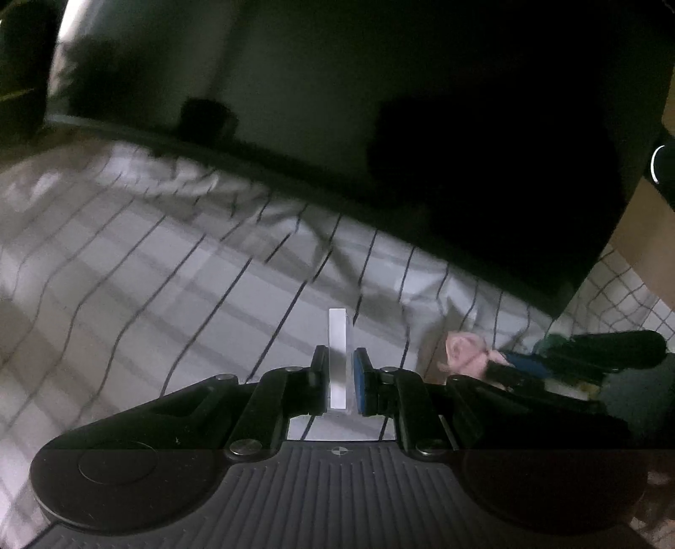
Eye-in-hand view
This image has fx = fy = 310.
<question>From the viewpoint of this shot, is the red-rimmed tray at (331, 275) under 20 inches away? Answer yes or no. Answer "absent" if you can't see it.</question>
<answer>absent</answer>
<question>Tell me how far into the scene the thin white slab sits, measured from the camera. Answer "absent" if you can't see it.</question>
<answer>About 4.7 inches</answer>
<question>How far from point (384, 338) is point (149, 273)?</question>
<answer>About 7.4 inches</answer>
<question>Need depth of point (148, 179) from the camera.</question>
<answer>About 12.2 inches</answer>
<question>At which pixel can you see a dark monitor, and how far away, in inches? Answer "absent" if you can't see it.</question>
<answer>(422, 104), 8.6 inches</answer>
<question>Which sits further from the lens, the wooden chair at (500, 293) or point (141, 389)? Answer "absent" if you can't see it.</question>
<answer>absent</answer>
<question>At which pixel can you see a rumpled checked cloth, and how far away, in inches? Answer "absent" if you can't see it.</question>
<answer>(126, 275), 7.9 inches</answer>
